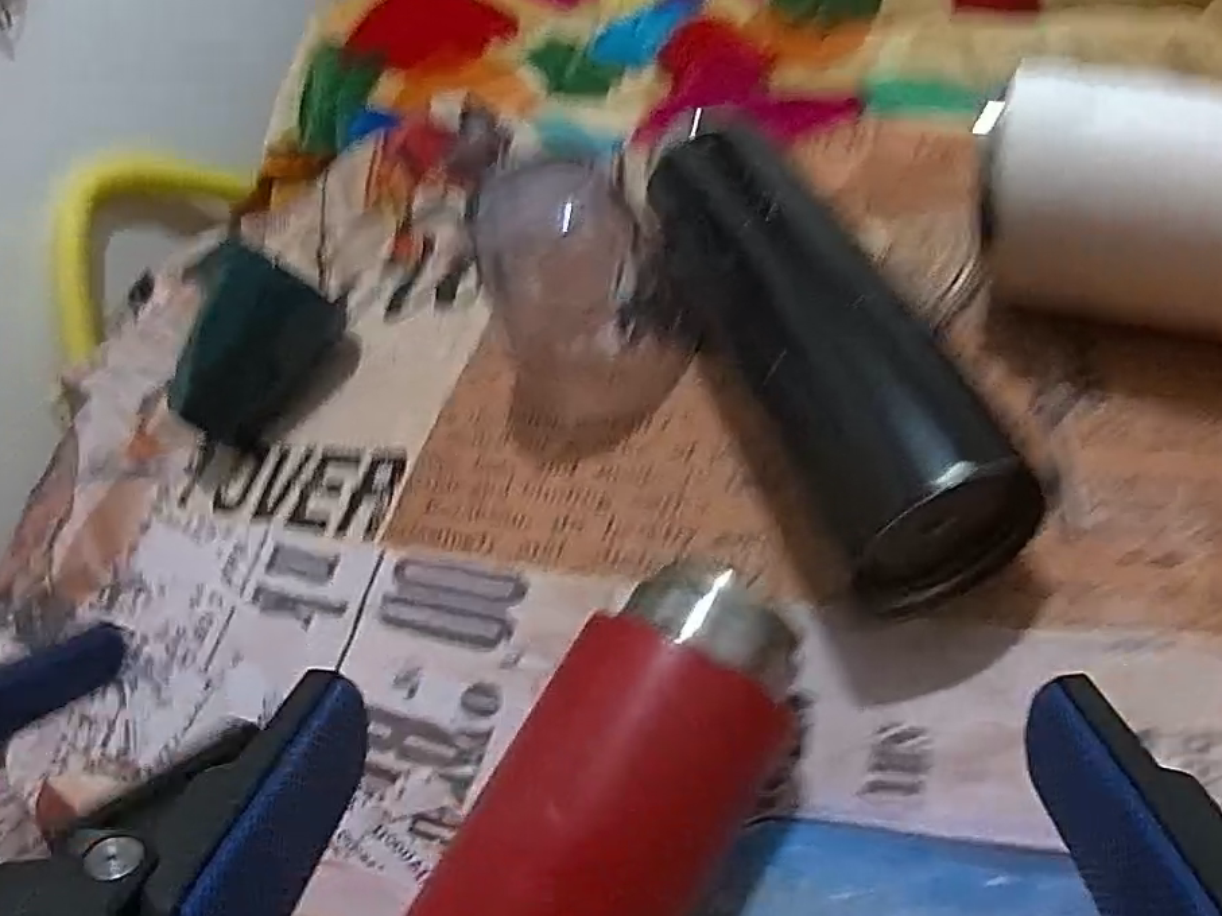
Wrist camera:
The black flask near [837, 363] is the goal: which vertical direction on screen gets the white flask near [1174, 214] there?
=> down
I need the dark green cup at the red flask near [601, 821]. Do I move it left or right in the picture?
=> right
Does the width of the black flask near [837, 363] exceed 5 in? Yes or no?
=> no
Horizontally in the image, is the black flask near [837, 363] on the left or the right of the white flask near [1174, 214]?
=> left
Compared to the black flask near [837, 363], is the red flask near [601, 821] down or up on screen?
=> down
Toward the dark green cup: does the black flask near [837, 363] go closer to the camera or farther from the camera?
=> farther
